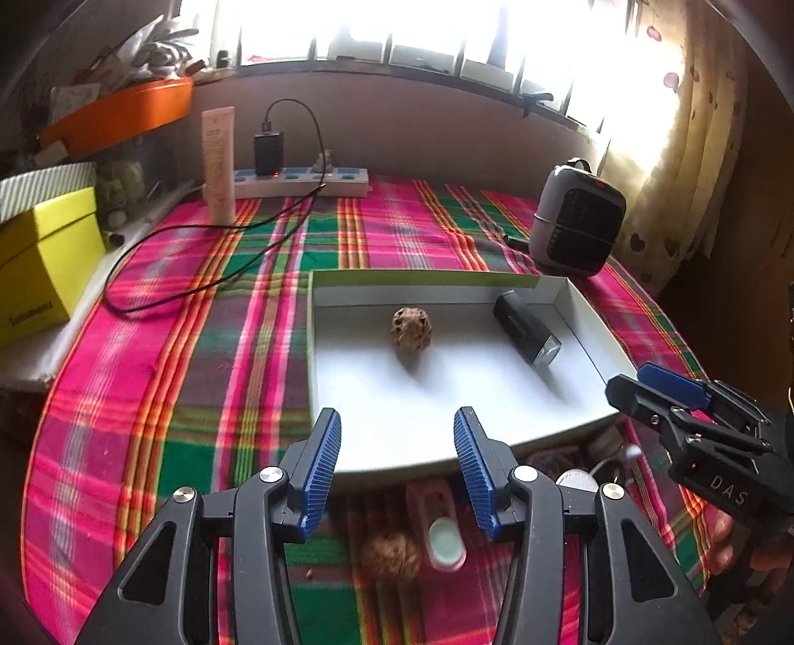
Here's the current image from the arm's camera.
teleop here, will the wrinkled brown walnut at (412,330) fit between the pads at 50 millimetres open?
yes
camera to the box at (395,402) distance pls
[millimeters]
It's roughly 187 millimetres from the lens.
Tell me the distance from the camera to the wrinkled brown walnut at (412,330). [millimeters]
Around 202 millimetres.
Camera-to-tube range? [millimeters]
That's 224 millimetres.
